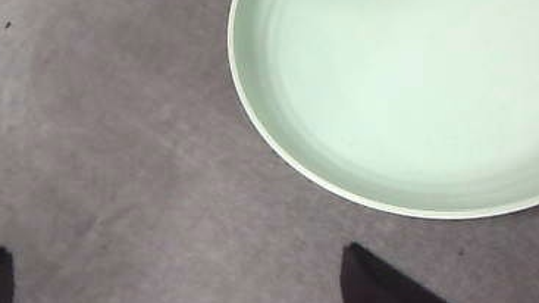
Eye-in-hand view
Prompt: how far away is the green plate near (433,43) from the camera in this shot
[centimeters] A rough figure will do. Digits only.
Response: 33

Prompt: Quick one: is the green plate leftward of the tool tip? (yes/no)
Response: no

